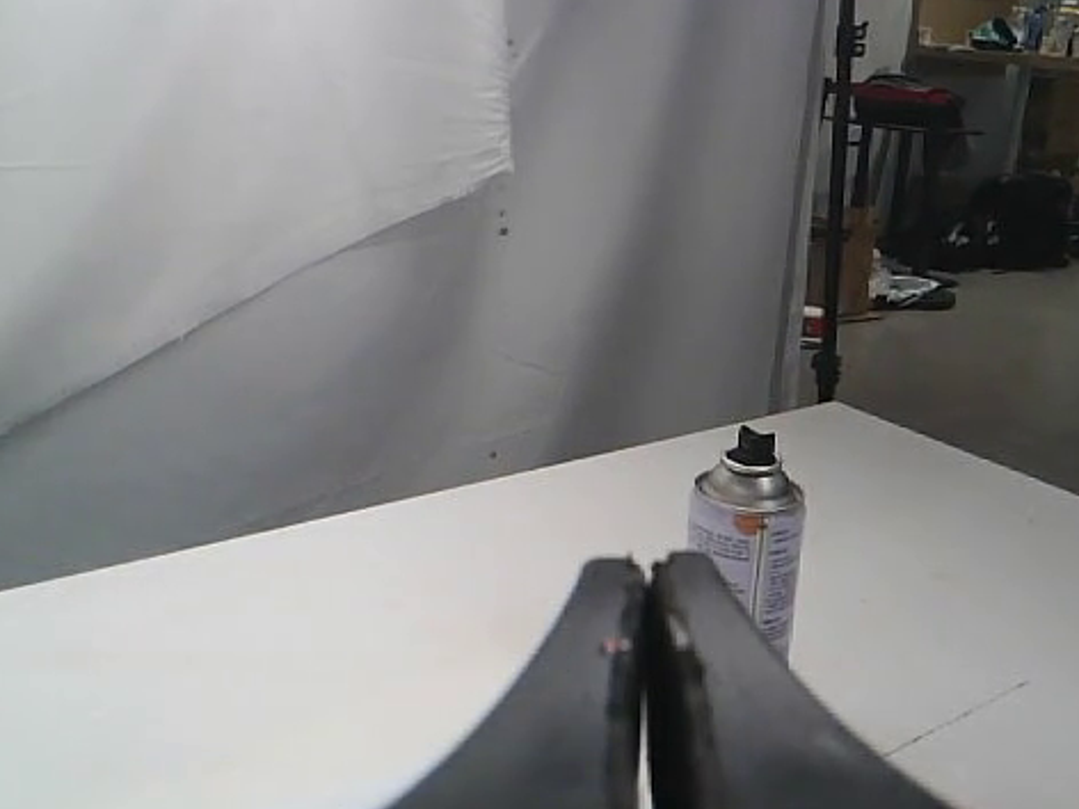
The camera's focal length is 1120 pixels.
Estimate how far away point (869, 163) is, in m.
5.50
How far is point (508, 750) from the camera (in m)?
0.08
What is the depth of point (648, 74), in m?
1.29
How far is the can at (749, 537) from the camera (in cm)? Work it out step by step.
Physical span: about 5.9 cm
Opposite edges: (688, 531), (802, 544)
Span in the image = sqrt((802 - 688)^2 + (544 - 531)^2) = 115 px
Depth = focal length * physical span / span in the image = 1120 * 5.9 / 115 = 57.5 cm
